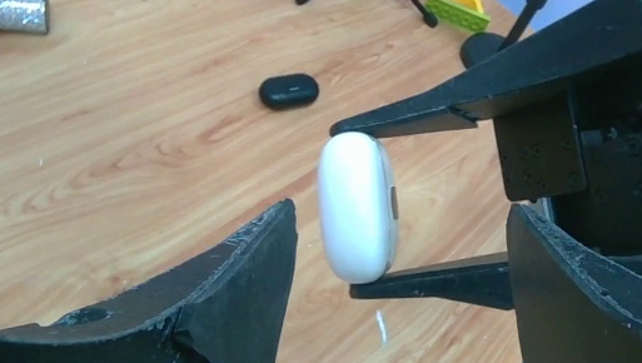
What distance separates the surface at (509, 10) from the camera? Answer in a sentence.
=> The camera is separated from the surface at (509, 10) by 83 cm.
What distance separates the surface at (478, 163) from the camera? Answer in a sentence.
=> The camera is separated from the surface at (478, 163) by 62 cm.
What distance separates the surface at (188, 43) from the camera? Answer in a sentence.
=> The camera is separated from the surface at (188, 43) by 62 cm.
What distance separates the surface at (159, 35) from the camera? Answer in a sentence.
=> The camera is separated from the surface at (159, 35) by 62 cm.
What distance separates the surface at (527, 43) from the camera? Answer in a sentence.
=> The camera is separated from the surface at (527, 43) by 17 cm.
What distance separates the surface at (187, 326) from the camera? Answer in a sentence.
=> The camera is separated from the surface at (187, 326) by 8 cm.
